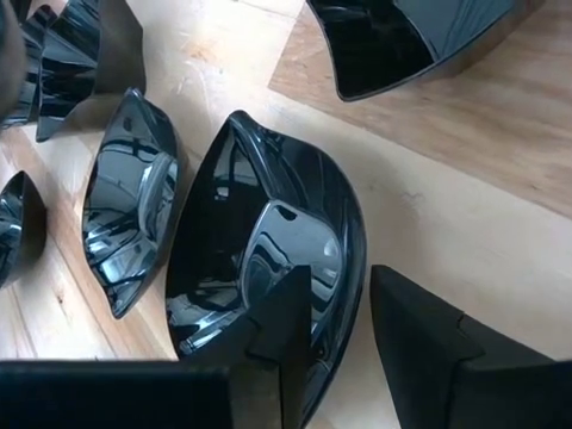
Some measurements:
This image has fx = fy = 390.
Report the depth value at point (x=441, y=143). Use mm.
Its depth is about 112 millimeters.
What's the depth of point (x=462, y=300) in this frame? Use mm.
I'd say 101 millimeters.
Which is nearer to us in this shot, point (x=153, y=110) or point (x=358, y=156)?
Closer: point (x=358, y=156)
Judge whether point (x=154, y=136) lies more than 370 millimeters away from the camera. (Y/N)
N
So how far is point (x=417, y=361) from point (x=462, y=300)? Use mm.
Best guess: 38 millimeters.
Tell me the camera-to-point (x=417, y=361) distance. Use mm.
71 millimeters.
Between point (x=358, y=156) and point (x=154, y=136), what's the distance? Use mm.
Just about 100 millimeters.
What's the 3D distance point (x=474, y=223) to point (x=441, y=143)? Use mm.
Roughly 26 millimeters.
